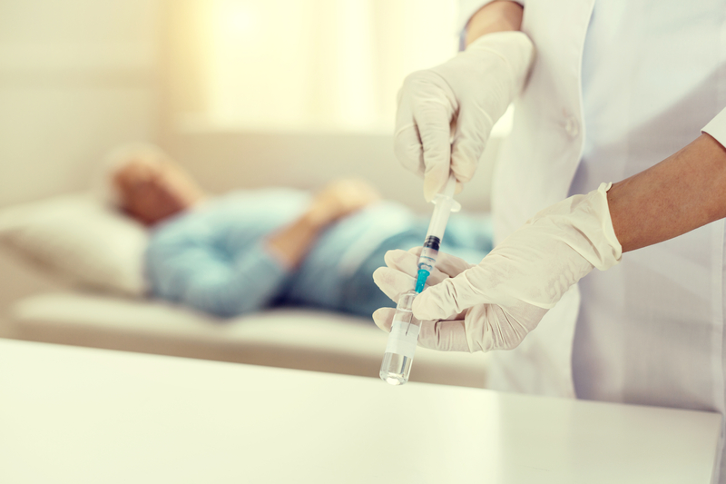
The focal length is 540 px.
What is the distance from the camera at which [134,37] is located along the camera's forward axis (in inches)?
100

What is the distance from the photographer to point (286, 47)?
2510 mm

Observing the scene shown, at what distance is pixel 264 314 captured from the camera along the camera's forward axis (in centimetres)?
154

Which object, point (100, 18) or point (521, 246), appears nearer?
point (521, 246)

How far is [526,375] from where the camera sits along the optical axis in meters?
0.73

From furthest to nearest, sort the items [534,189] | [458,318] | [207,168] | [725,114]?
1. [207,168]
2. [534,189]
3. [458,318]
4. [725,114]

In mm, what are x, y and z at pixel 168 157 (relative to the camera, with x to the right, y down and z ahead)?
(-963, -417, 2684)

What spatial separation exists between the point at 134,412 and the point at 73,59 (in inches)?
93.0

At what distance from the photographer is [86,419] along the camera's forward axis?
48cm

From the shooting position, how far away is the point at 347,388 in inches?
21.8

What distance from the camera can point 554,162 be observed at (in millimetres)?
637

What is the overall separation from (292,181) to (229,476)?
1804mm

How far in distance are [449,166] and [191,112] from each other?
238 centimetres

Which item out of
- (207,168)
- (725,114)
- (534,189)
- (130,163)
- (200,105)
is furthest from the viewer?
(200,105)

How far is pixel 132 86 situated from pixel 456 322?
255 cm

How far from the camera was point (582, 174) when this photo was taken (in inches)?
24.4

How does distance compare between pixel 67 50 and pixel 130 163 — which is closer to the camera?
pixel 130 163

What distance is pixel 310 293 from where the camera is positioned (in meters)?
1.58

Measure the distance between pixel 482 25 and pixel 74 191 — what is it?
2364 mm

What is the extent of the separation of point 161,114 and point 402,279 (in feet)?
8.31

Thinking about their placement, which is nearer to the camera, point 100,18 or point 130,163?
point 130,163

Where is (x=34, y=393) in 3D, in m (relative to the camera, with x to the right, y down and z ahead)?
(-0.32, 0.15, 0.53)

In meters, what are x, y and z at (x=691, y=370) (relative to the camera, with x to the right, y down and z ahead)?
(0.33, 0.13, 0.55)
